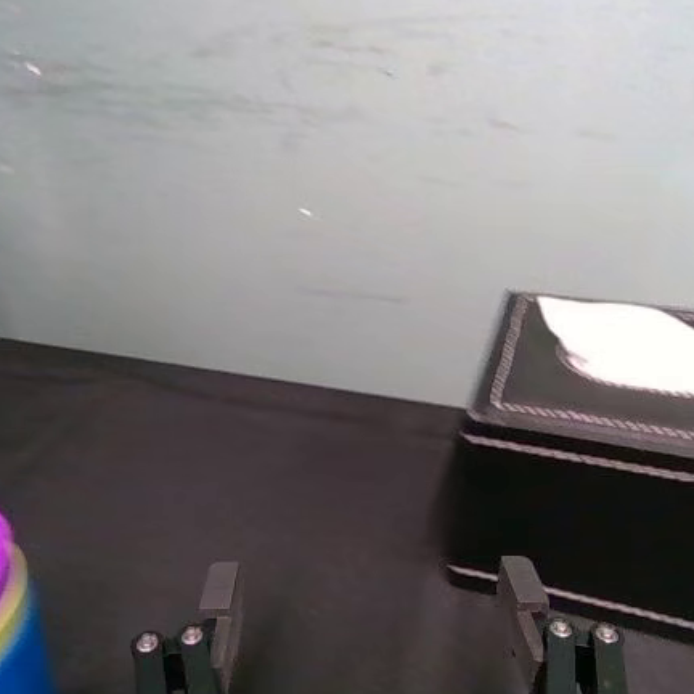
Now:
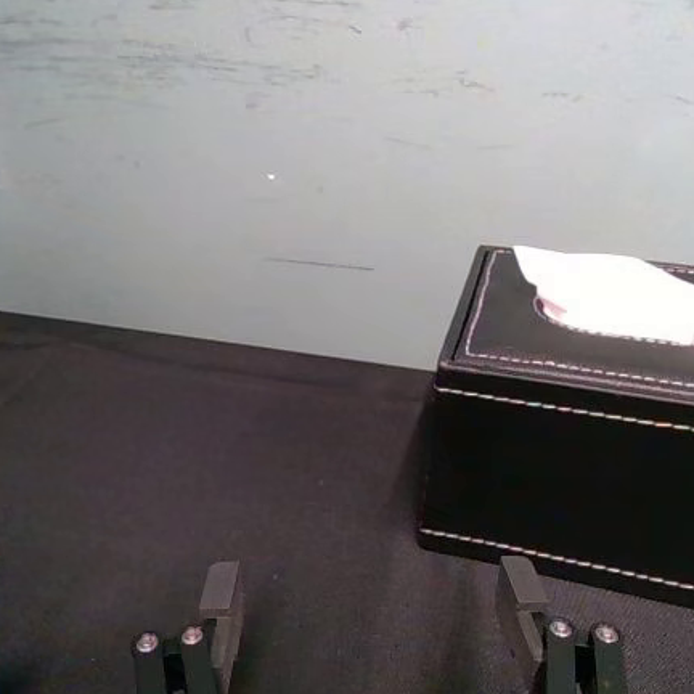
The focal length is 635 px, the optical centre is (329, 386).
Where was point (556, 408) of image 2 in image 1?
[581, 460]
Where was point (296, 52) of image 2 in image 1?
[331, 95]
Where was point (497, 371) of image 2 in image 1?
[523, 425]
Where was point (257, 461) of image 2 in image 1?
[294, 497]
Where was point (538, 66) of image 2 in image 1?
[567, 107]
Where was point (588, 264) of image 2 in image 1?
[612, 316]
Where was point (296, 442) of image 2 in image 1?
[331, 479]
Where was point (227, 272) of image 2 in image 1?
[262, 302]
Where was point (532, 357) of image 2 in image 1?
[557, 408]
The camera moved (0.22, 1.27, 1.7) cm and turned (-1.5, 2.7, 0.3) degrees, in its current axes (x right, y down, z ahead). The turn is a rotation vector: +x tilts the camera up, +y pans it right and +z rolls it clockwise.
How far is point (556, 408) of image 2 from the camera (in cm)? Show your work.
Same point in image 1: (581, 460)
Lens distortion: small
With the camera's turn undone = (581, 460) rotated by (1.5, -2.7, -0.3) degrees = (547, 441)
Shift in y = 441 - 408 = 33 px
Pixels from centre = 441 - 386 = 55 px
Depth = (focal length × move down - pixels from centre × move ahead) / shift = (635 × 1.27 - 55 × 1.7) / 33 = (806.45 - 93.5) / 33 = 712.95 / 33 = 21.6 cm
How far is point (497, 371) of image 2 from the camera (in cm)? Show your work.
Same point in image 1: (523, 425)
Lens distortion: small
With the camera's turn undone = (523, 425) rotated by (1.5, -2.7, -0.3) degrees = (491, 407)
Shift in y = 407 - 371 = 36 px
Pixels from centre = 407 - 386 = 21 px
Depth = (focal length × move down - pixels from centre × move ahead) / shift = (635 × 1.27 - 21 × 1.7) / 36 = (806.45 - 35.7) / 36 = 770.75 / 36 = 21.4 cm
